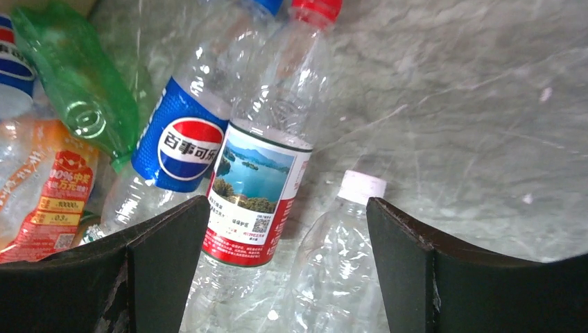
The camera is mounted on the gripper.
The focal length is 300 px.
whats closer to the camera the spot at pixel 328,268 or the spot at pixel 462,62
The spot at pixel 462,62.
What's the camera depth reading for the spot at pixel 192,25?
Around 27.0cm.
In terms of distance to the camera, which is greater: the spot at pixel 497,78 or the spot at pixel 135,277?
The spot at pixel 497,78.
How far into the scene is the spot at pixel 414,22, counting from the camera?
Around 20.9cm.
